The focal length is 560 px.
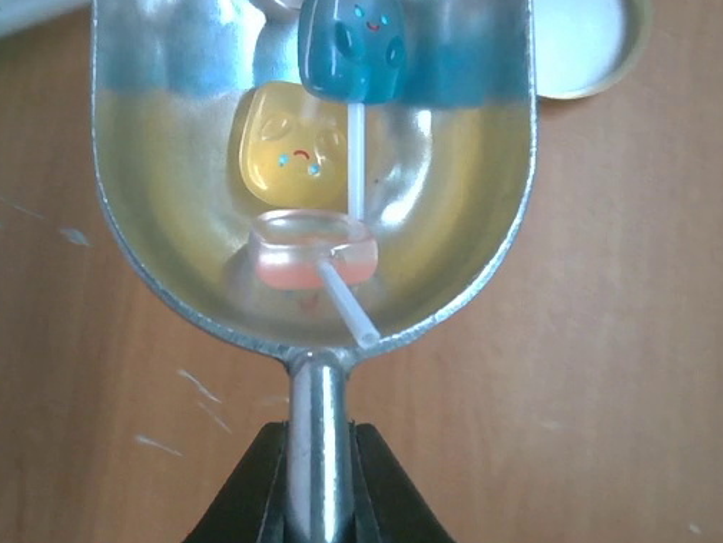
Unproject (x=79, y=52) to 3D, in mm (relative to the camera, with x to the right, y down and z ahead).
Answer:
(-130, -101, 246)

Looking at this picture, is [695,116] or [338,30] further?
[695,116]

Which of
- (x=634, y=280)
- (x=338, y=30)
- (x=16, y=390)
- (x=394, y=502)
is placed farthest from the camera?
(x=634, y=280)

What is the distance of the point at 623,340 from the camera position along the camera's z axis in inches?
9.93

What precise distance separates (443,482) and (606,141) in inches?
6.61

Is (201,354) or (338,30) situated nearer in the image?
(338,30)

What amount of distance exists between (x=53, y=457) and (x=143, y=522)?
1.85 inches

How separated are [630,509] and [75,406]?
0.239 meters

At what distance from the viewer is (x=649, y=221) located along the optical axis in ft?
0.849

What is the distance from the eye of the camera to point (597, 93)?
263mm

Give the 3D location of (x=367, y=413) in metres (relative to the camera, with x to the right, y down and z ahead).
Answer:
(0.002, 0.060, 0.240)

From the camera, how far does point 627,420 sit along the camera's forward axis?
0.816ft

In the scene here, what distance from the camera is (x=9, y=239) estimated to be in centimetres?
23.5

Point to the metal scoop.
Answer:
(152, 198)

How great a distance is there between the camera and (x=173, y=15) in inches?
5.15

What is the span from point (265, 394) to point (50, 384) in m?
0.092

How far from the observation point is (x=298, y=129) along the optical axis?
135mm

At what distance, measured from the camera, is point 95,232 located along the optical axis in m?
0.238
